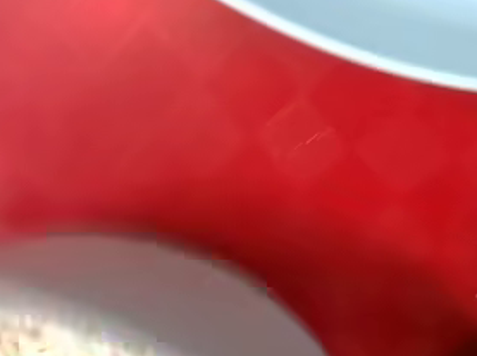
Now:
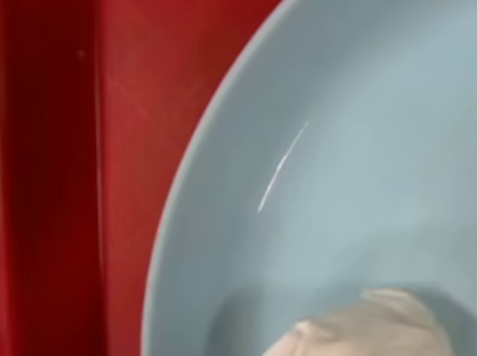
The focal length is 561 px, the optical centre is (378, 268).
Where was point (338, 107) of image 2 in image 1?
out of view
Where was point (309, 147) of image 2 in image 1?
out of view
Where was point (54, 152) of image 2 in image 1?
out of view
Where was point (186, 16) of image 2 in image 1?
out of view
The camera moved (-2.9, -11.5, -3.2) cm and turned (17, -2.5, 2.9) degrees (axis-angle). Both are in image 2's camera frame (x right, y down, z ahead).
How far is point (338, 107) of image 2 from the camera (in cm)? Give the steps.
Same point in image 1: out of view, so can't triangulate
Estimated depth ≈ 10.6 cm
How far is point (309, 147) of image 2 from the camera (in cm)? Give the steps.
Same point in image 1: out of view, so can't triangulate
Estimated depth ≈ 10.8 cm
